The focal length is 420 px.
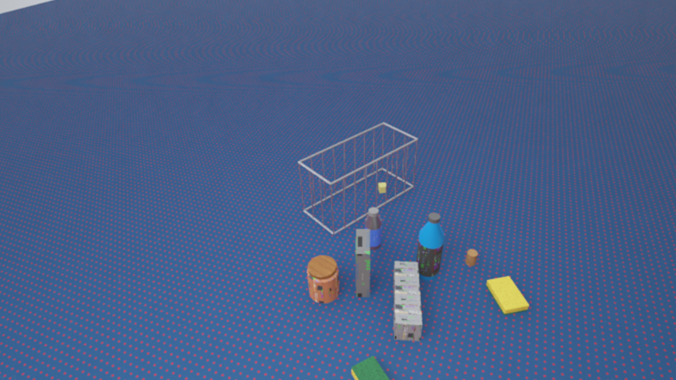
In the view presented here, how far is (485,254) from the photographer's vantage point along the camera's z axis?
127.8cm

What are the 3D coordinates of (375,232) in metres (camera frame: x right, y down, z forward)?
(0.113, 0.129, 1.266)

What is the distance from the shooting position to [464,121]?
1.965 m

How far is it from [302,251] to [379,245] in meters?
0.242

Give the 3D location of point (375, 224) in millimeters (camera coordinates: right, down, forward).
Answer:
(112, 102, 1250)

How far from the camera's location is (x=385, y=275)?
1.226 meters

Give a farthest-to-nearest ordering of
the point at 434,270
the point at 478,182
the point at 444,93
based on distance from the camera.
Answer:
1. the point at 444,93
2. the point at 478,182
3. the point at 434,270

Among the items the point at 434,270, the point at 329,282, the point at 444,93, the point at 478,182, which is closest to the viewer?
the point at 329,282

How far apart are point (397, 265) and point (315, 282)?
0.237 metres

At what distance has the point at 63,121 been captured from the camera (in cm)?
211.0

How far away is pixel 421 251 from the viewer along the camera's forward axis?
1154 mm

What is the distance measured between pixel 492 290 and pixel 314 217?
23.97 inches

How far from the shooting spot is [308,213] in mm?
1453

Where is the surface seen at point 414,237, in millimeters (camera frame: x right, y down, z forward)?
(249, 153, 1350)

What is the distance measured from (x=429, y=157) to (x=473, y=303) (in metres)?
0.742

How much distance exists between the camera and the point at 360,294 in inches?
45.58

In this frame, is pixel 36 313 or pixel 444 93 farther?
pixel 444 93

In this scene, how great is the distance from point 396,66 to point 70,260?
199.5cm

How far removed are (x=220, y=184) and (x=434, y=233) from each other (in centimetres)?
89.1

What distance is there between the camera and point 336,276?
1113mm

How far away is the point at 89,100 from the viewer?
230.7cm

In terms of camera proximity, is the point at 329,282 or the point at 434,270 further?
the point at 434,270

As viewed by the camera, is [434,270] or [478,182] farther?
[478,182]
